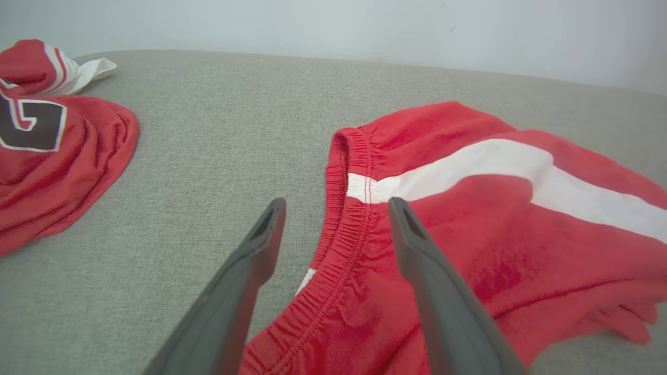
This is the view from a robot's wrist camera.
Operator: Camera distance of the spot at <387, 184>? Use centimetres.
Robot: 18.3
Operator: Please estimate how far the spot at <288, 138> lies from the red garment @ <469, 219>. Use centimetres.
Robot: 15.9
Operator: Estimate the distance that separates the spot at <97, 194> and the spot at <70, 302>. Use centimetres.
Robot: 8.0
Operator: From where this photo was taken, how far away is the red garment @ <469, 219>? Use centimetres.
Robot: 15.2
